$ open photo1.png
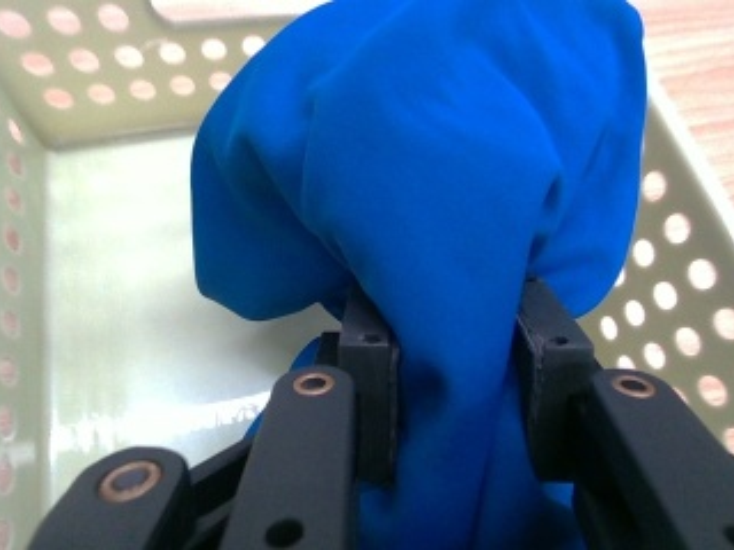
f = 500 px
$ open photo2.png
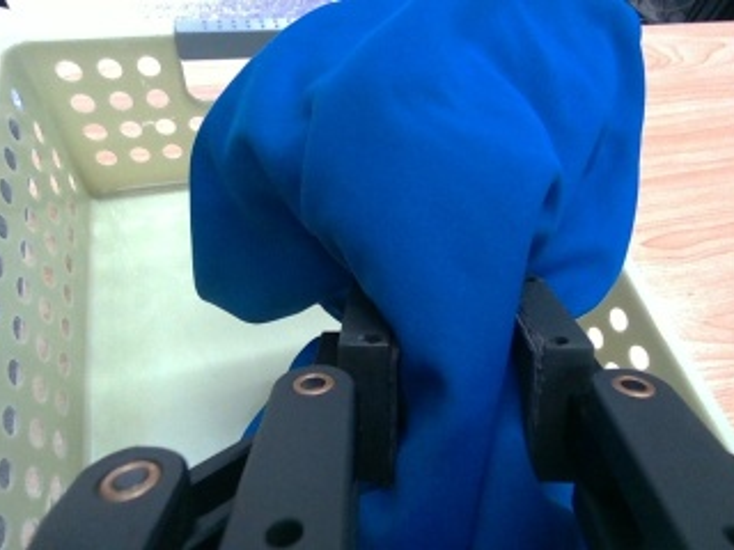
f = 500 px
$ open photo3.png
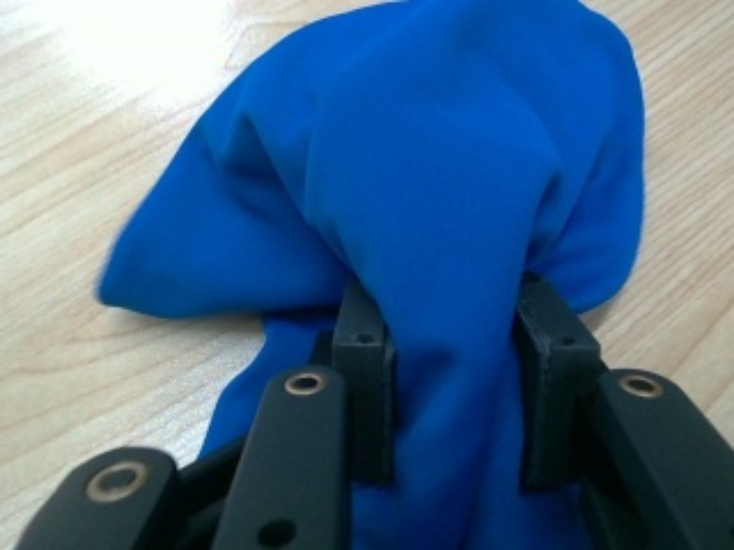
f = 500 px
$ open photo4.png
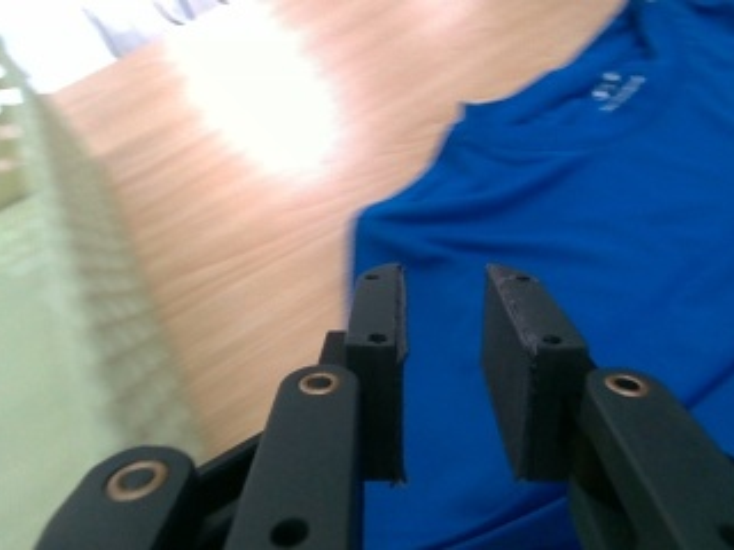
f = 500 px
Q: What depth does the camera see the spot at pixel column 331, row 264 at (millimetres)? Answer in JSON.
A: {"result_mm": 233}
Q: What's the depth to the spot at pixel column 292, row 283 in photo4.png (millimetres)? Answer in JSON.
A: {"result_mm": 232}
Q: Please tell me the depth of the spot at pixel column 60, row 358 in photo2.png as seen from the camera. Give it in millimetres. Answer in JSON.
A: {"result_mm": 192}
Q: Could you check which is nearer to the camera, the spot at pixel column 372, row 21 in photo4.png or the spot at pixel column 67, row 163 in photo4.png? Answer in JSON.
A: {"result": "spot at pixel column 67, row 163 in photo4.png"}
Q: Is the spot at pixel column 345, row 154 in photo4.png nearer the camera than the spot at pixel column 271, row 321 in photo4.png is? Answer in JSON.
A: {"result": false}
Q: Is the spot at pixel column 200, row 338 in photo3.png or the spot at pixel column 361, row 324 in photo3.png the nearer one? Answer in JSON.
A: {"result": "spot at pixel column 361, row 324 in photo3.png"}
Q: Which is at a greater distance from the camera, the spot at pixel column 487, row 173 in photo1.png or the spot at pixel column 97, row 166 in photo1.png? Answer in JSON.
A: {"result": "spot at pixel column 97, row 166 in photo1.png"}
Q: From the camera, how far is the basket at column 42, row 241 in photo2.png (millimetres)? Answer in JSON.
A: {"result_mm": 194}
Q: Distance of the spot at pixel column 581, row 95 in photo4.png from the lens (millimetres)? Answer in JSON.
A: {"result_mm": 259}
